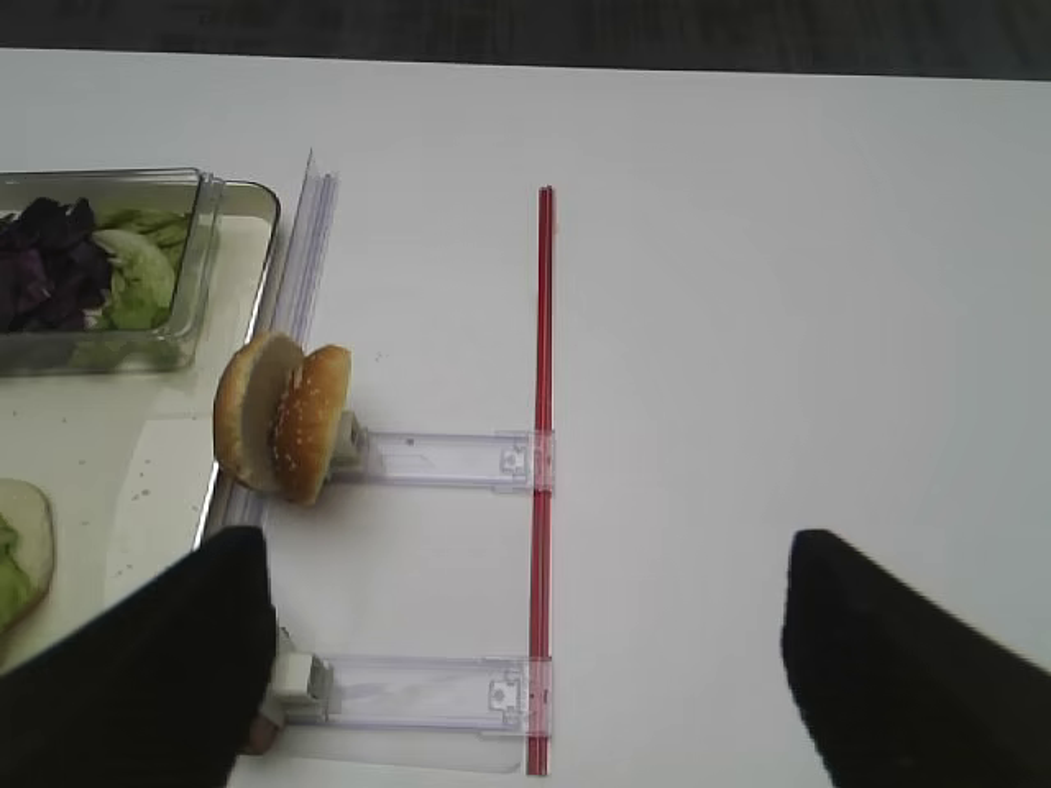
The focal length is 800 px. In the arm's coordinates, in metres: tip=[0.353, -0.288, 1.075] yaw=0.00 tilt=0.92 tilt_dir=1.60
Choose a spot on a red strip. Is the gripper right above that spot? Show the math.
Red strip: pixel (542, 496)
Spot straight below the gripper: (543, 777)
Offset right in the image ≈ 0.000 m
Offset up in the image ≈ 0.147 m
Image right, in the arm's axes = (cos(yaw), sin(yaw)) = (cos(0.00), sin(0.00)) = (1.000, 0.000)
Image up, in the arm's axes = (-sin(yaw), cos(yaw)) = (0.000, 1.000)
Move = offset right × image right + offset up × image up = 0.000 × (1.000, 0.000) + 0.147 × (0.000, 1.000) = (0.000, 0.147) m
Target = tip + move = (0.353, -0.288) + (0.000, 0.147) = (0.353, -0.141) m
Length of the move = √(0.000² + 0.147²) = 0.147 m
Lined up (within 0.02 m)? 0.147 ≥ 0.02, so no
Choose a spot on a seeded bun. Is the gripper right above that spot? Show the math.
Seeded bun: pixel (316, 393)
Spot straight below the gripper: (543, 777)
Offset right in the image ≈ -0.115 m
Offset up in the image ≈ 0.168 m
Image right, in the arm's axes = (cos(yaw), sin(yaw)) = (cos(0.00), sin(0.00)) = (1.000, 0.000)
Image up, in the arm's axes = (-sin(yaw), cos(yaw)) = (0.000, 1.000)
Move = offset right × image right + offset up × image up = -0.115 × (1.000, 0.000) + 0.168 × (0.000, 1.000) = (-0.115, 0.168) m
Target = tip + move = (0.353, -0.288) + (-0.115, 0.168) = (0.238, -0.120) m
Length of the move = √((-0.115)² + 0.168²) = 0.204 m
Lined up (within 0.02 m)? 0.204 ≥ 0.02, so no
